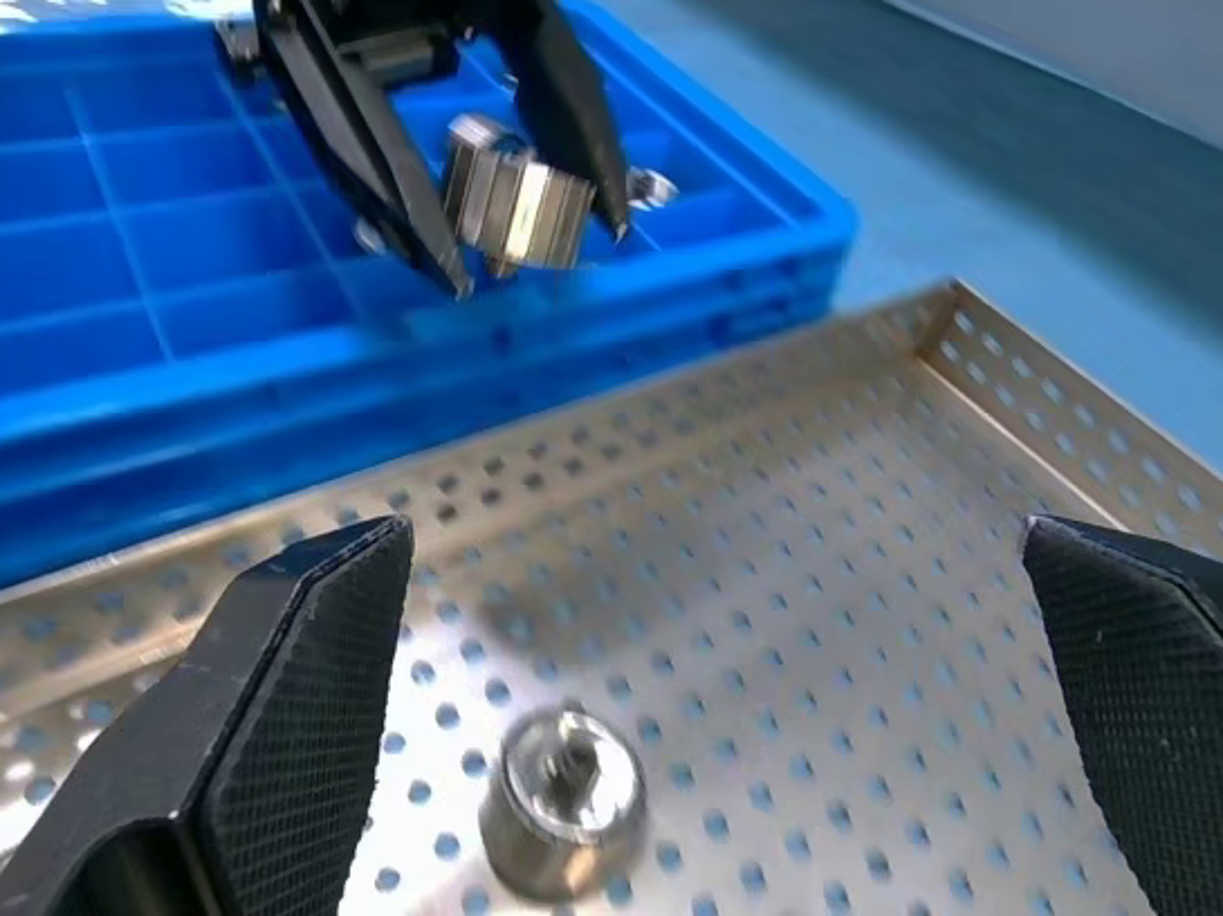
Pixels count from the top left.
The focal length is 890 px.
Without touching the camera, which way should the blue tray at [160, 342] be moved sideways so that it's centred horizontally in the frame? right
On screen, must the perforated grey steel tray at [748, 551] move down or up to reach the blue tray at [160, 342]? up
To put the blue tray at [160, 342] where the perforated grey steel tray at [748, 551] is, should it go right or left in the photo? right
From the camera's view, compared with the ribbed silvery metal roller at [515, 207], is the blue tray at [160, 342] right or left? left
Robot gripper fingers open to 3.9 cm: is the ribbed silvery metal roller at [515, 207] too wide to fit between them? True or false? false
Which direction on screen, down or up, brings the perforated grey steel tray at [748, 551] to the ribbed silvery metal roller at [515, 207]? up
